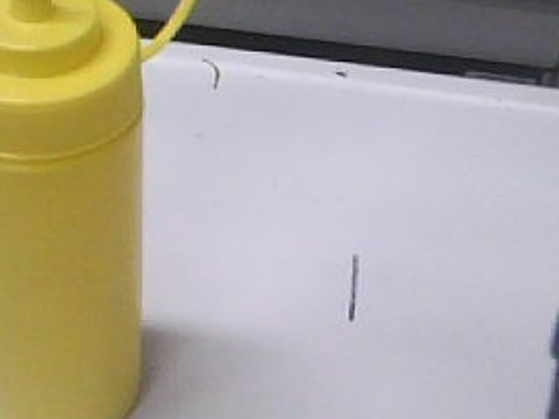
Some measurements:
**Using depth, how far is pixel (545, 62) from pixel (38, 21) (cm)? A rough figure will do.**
Around 36 cm, point to point.

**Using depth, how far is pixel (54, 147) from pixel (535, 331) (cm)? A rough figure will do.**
Around 25 cm, point to point.

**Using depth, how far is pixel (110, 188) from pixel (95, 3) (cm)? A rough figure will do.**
Around 5 cm, point to point.

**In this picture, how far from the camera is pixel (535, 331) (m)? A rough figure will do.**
Looks like 0.44 m.

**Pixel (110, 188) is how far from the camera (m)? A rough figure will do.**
Close to 0.29 m.

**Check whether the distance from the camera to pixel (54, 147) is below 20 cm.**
no

